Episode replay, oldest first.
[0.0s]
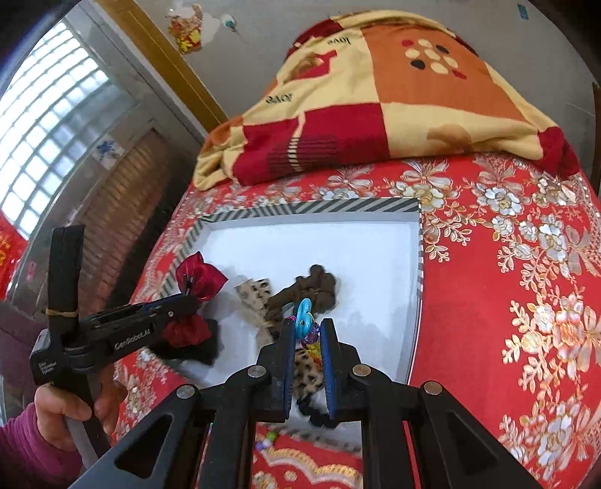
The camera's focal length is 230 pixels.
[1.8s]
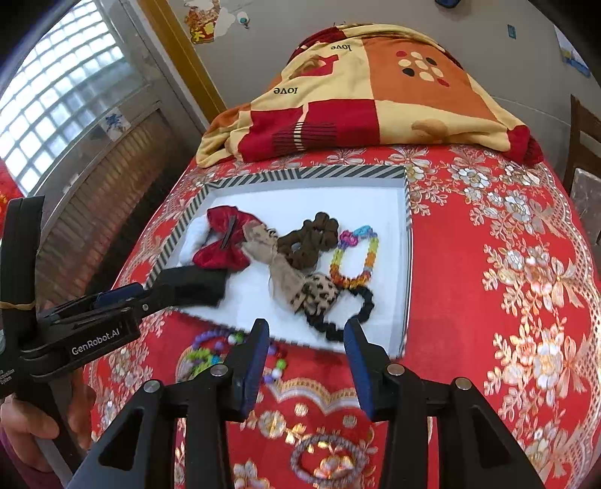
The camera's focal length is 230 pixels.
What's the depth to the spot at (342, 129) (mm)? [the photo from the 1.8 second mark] 332 mm
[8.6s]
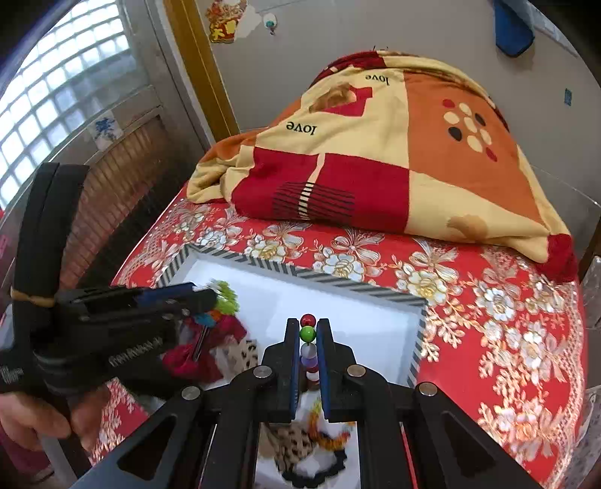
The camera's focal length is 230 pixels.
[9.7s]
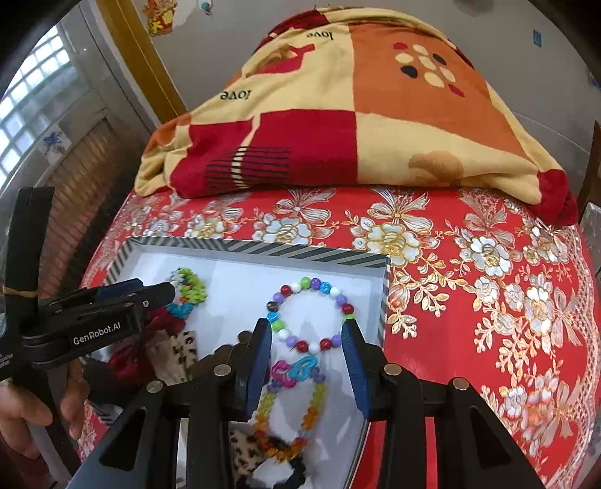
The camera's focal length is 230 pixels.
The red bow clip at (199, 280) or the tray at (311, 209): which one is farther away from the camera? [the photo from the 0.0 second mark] the tray
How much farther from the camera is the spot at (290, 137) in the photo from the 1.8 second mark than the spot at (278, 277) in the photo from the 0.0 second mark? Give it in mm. 95 mm
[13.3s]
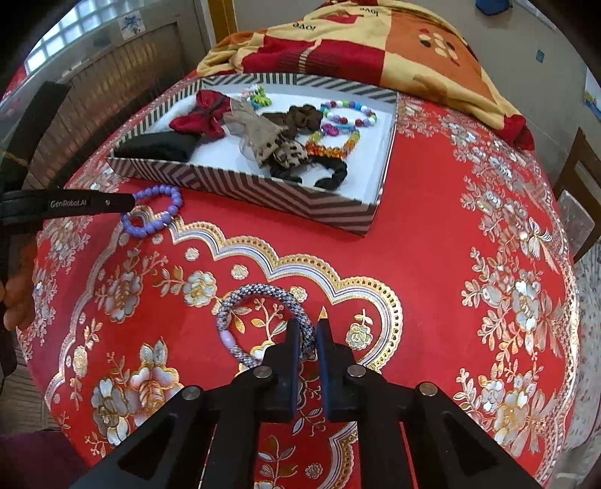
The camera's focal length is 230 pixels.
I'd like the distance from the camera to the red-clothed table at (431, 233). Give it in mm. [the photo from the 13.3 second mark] 171 mm
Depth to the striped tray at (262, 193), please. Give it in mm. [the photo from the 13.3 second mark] 165 mm
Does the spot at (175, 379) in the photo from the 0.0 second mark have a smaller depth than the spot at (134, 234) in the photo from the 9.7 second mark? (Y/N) Y
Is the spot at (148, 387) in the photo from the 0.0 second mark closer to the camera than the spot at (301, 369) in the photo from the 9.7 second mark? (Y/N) N
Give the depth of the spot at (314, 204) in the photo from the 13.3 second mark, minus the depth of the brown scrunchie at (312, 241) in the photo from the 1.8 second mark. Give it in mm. -93 mm
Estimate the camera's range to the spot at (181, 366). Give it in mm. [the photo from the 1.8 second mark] 237 mm
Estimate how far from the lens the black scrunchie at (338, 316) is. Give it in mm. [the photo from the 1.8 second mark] 215 mm
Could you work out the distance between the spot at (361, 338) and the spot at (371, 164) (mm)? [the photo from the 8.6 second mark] 233 mm
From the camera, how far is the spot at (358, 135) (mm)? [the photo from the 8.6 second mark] 315 mm
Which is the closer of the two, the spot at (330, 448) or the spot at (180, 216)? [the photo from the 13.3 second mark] the spot at (330, 448)
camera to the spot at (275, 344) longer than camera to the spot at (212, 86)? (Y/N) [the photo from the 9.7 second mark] N
